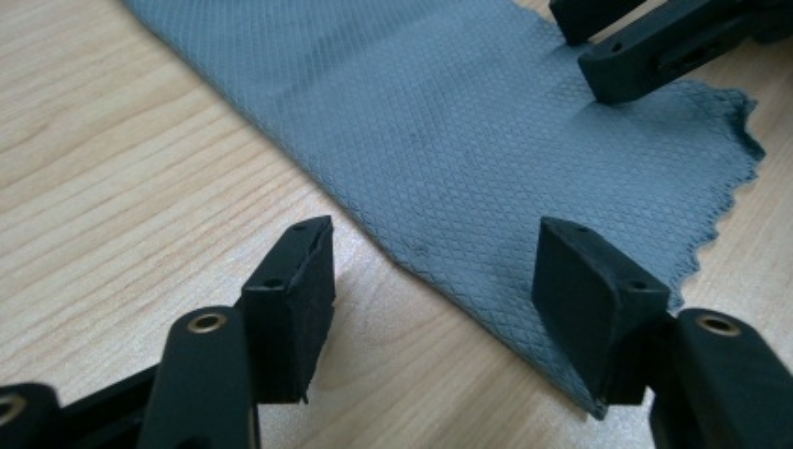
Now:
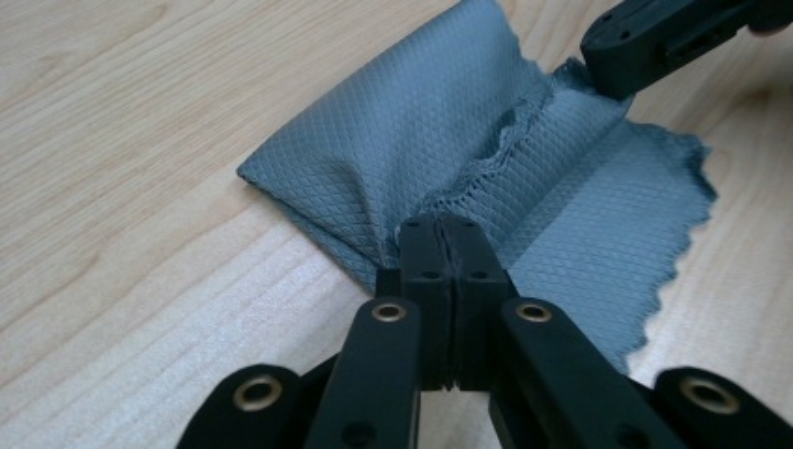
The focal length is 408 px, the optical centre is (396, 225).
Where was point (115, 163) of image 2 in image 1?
[77, 56]
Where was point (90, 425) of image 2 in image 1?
[14, 250]
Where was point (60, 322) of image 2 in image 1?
[4, 172]
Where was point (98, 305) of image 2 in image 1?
[39, 162]
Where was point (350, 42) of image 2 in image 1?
out of view
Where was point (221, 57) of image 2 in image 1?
out of view
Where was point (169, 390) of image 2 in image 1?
[87, 228]
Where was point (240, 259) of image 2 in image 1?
[172, 132]
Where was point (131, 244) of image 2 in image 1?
[79, 117]
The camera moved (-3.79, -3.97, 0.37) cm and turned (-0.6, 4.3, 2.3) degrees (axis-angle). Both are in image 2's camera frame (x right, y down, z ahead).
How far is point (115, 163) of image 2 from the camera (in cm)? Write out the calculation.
In image 1: (77, 56)
Lens distortion: small
Corrected for the turn = (77, 56) rotated by (0.6, -4.3, -2.3) degrees = (16, 54)
Disparity in y = 54 - 163 = -109 px
Pixels from centre = 54 - 225 = -171 px
Depth = (focal length * move down - pixels from centre * move ahead) / disparity = (408 * (-3.97) - (-171) * 0.37) / (-109) = (-1619.76 - (-63.27)) / (-109) = -1556.49 / (-109) = 14.3 cm
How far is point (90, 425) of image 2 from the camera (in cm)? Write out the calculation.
In image 1: (14, 250)
Lens distortion: small
Corrected for the turn = (14, 250) rotated by (0.6, -4.3, -2.3) degrees = (-46, 265)
Disparity in y = 265 - 425 = -160 px
Pixels from centre = 265 - 225 = 40 px
Depth = (focal length * move down - pixels from centre * move ahead) / disparity = (408 * (-3.97) - 40 * 0.37) / (-160) = (-1619.76 - 14.8) / (-160) = -1634.56 / (-160) = 10.2 cm
